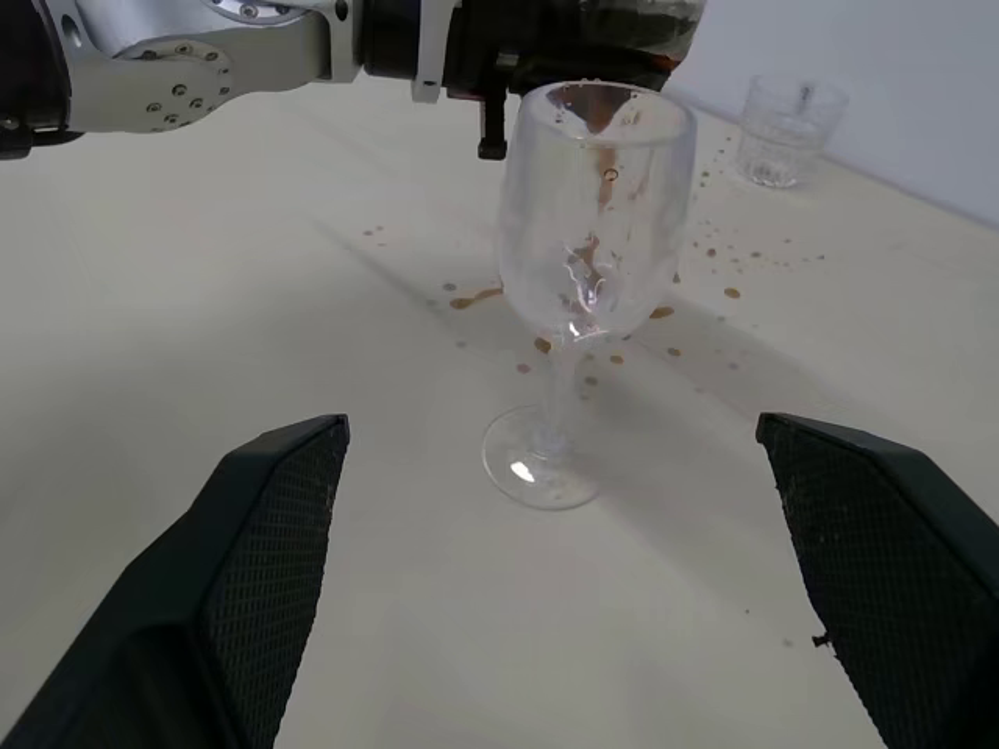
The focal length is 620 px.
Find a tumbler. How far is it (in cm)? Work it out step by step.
Pixel: (789, 130)
Edge pixels: (767, 186), (803, 79)
Apparent size = √((803 − 767)² + (186 − 79)²) = 113 px
True size ≈ 10.5 cm
Distance = focal length × true size ÷ apparent size = 620 × 10.5 ÷ 113 = 57.6 cm
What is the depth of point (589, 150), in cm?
18.6
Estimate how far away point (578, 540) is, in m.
0.281
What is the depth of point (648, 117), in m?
0.214
